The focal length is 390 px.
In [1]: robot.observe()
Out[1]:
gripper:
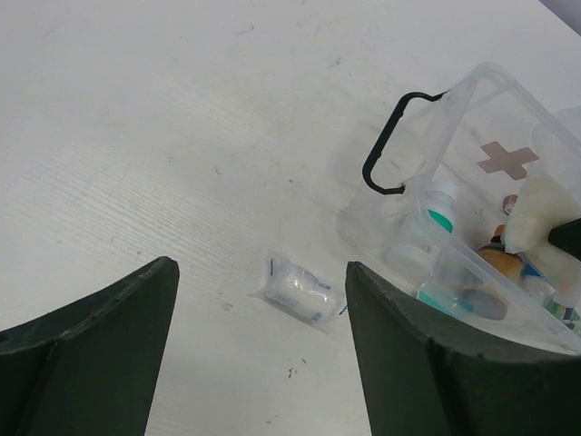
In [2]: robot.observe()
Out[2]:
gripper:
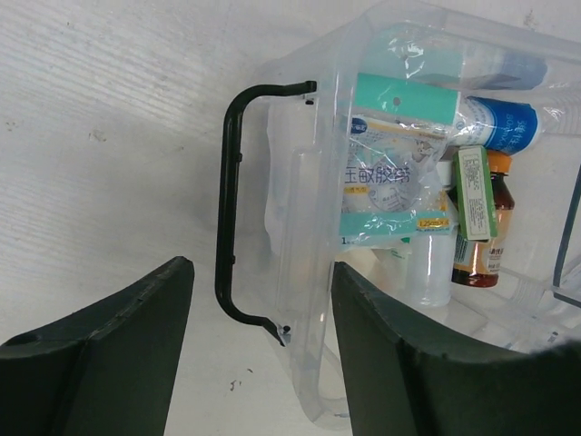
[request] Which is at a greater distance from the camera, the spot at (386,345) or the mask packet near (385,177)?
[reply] the mask packet near (385,177)
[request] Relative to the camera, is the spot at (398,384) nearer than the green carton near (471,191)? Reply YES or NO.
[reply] YES
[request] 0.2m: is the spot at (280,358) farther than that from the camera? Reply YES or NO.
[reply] YES
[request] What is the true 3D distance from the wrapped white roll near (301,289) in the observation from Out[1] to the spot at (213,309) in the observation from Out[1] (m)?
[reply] ~0.077m
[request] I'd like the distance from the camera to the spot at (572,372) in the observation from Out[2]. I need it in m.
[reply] ~0.034m
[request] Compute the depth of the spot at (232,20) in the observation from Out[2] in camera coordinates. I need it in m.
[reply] ~0.224m
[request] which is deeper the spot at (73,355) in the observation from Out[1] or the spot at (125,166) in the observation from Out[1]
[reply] the spot at (125,166) in the observation from Out[1]
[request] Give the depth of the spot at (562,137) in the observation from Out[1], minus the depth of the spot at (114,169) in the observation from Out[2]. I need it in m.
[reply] 0.134m
